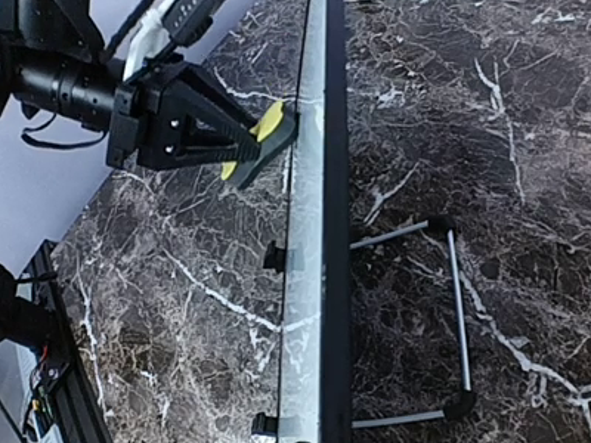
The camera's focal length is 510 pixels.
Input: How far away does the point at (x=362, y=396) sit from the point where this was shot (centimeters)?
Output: about 35.2 centimeters
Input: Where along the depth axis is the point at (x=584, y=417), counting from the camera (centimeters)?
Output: about 25.6 centimeters
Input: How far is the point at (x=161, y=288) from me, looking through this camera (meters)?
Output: about 0.551 meters
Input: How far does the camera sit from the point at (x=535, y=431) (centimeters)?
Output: about 26.9 centimeters
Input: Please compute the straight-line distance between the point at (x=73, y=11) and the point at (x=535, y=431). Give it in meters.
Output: about 0.409 meters
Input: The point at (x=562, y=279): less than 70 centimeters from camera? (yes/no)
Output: yes
